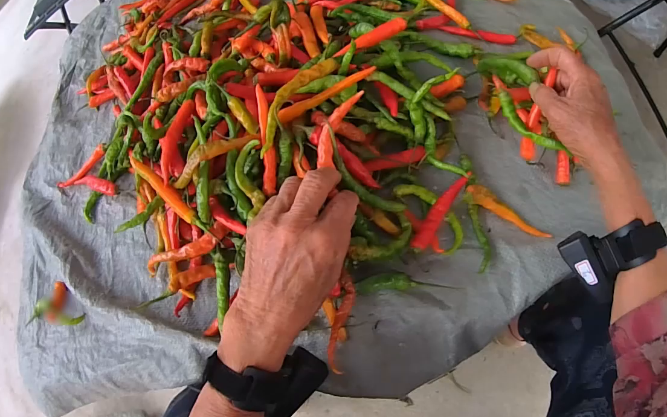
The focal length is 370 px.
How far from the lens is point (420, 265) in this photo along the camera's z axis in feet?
1.12

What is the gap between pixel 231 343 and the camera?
0.25m

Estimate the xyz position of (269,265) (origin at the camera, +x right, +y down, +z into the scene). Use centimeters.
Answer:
(-4.5, 3.8, 25.5)

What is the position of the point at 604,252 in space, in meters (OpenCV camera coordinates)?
(0.229, 0.034, 0.255)

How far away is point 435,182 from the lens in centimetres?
36.8

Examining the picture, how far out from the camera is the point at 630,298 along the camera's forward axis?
0.730 feet

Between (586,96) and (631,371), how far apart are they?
24.0 cm

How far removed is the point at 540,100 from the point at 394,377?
290 mm

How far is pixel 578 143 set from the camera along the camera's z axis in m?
0.25

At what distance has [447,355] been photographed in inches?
12.42

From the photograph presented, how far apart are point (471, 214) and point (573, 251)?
10.8 cm

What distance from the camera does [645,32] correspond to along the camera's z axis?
2.802 feet

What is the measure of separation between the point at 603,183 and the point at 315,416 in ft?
2.25

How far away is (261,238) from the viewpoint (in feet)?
0.86

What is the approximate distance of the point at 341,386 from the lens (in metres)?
0.31

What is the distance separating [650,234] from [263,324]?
0.31 meters

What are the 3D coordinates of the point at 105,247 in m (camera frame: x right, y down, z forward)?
(-0.286, 0.036, 0.394)

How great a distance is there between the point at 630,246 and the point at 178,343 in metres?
0.41
